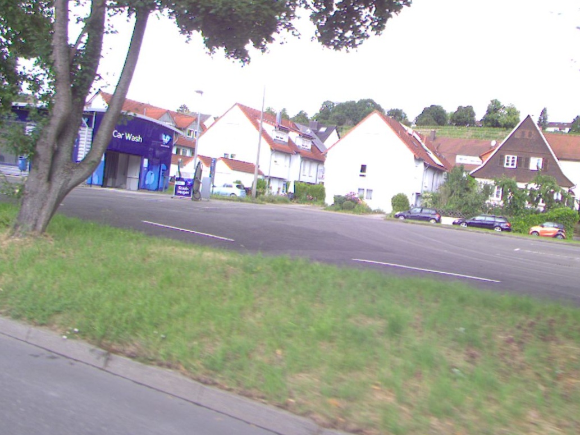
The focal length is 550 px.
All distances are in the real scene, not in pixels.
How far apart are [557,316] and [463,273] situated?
424 cm

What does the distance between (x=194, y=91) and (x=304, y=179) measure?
42416mm

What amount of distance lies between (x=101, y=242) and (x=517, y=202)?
42222 millimetres

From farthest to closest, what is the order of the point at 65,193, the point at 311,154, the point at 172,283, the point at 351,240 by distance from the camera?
the point at 311,154
the point at 351,240
the point at 65,193
the point at 172,283

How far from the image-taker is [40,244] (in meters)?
8.11

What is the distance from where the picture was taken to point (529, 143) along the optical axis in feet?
161

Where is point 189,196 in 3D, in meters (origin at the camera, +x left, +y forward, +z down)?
(4.56, 26.44, -0.93)

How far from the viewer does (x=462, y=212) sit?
155 ft

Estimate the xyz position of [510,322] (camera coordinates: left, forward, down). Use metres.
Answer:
(-2.31, 5.58, 1.06)

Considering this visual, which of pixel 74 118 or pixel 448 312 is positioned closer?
pixel 448 312

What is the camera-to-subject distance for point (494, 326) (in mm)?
5471

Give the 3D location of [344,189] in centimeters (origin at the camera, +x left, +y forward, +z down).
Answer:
(-571, 5720, -276)

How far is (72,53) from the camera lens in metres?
8.54

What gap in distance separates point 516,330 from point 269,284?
2785 mm

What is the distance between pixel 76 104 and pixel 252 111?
5728cm

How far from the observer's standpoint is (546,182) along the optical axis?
4596 cm

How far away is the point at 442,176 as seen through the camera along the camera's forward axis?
2467 inches

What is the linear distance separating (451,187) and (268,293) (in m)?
48.1

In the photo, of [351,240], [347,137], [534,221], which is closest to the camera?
[351,240]

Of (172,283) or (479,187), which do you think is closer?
(172,283)

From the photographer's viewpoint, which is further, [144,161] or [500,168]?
[500,168]

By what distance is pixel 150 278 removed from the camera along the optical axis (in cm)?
683

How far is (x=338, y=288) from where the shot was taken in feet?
21.4
